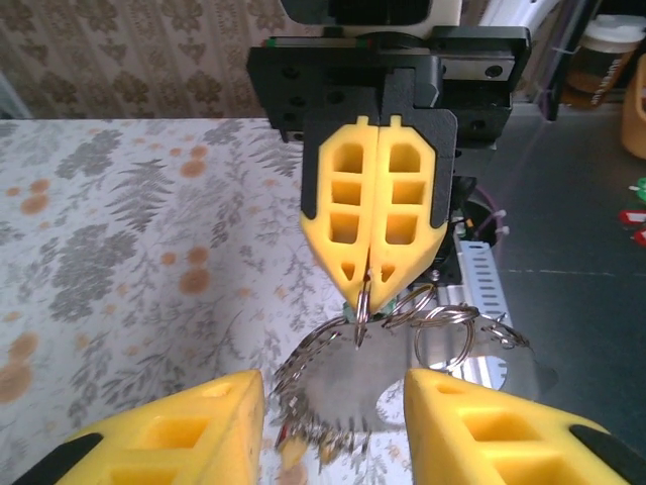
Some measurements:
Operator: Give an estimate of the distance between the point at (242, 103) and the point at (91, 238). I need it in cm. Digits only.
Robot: 37.9
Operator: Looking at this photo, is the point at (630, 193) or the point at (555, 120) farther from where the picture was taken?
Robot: point at (555, 120)
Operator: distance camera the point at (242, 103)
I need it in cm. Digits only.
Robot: 76.2
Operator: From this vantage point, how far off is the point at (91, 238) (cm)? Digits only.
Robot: 54.9
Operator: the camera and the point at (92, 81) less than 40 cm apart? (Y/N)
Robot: N
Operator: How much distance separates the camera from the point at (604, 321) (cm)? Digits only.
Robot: 45.7
